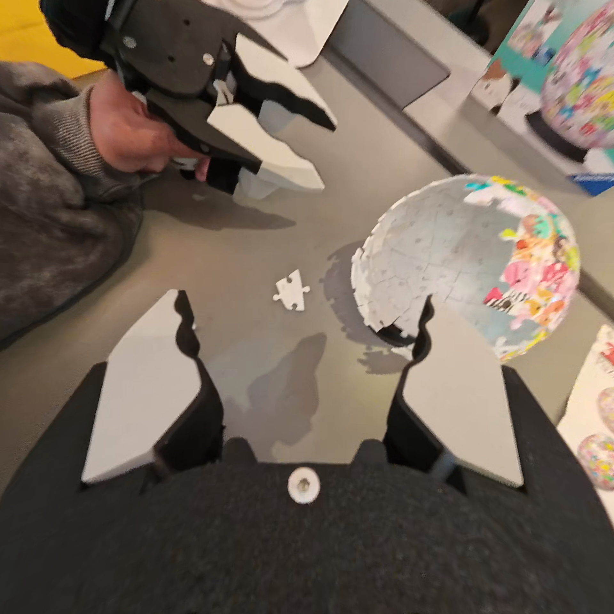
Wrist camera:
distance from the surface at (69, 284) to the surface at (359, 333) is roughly 25.5 centimetres
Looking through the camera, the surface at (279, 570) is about 4.0 centimetres away.
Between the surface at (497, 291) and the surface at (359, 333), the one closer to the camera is the surface at (497, 291).
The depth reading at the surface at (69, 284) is 21.7 centimetres.
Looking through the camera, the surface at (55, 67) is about 27.4 centimetres away.
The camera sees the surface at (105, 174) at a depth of 21.2 centimetres.
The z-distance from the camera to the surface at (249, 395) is 22.4 centimetres.
